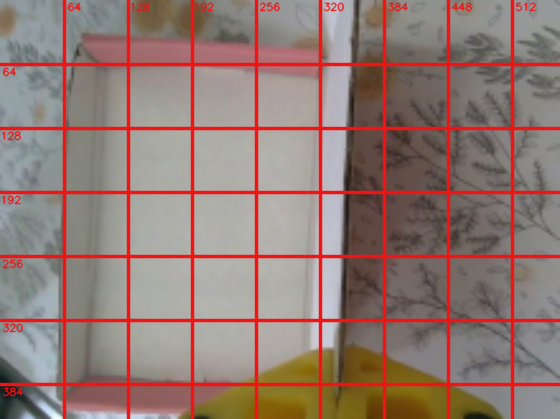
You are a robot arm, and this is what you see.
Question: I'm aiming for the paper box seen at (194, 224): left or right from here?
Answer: For the paper box seen at (194, 224), it's left.

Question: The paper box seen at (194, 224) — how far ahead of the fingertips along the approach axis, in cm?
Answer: 15.1 centimetres from the fingertips.

